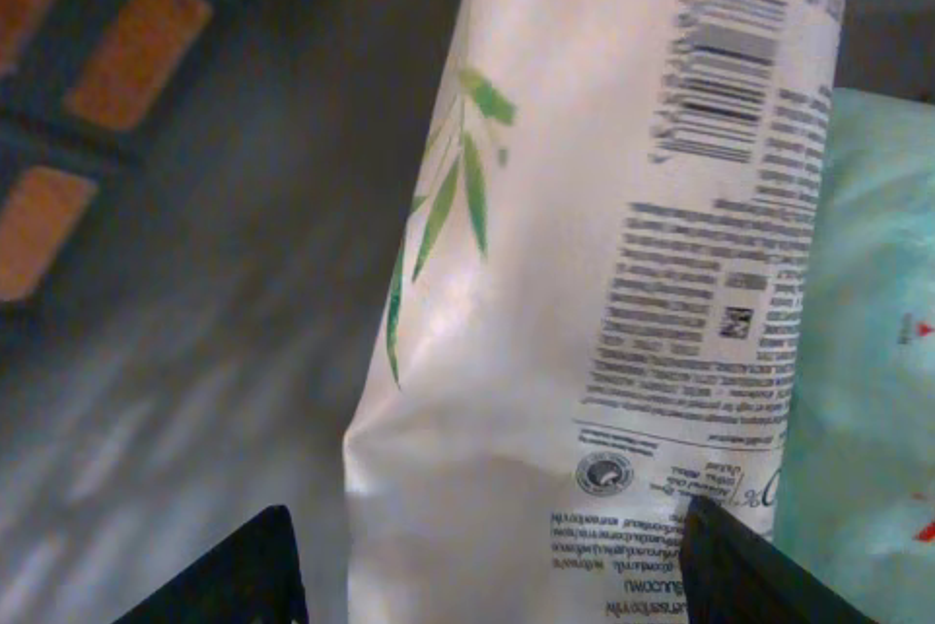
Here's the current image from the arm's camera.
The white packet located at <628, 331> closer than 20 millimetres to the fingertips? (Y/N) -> N
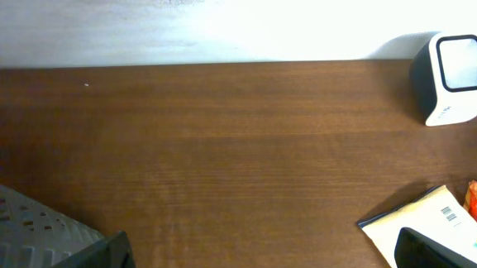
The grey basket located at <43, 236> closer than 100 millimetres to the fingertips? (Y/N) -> N
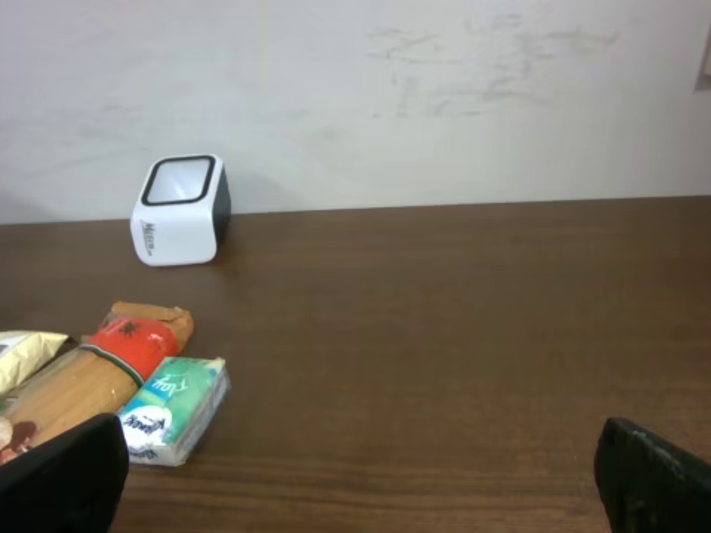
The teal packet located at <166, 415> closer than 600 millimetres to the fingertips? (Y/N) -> Y
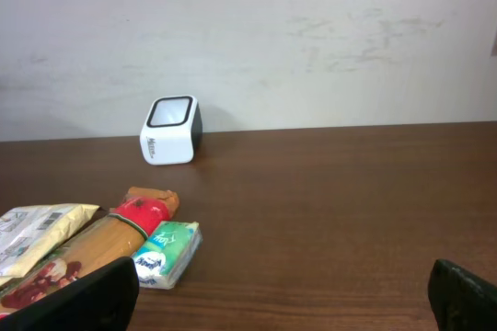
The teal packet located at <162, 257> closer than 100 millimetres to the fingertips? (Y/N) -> N
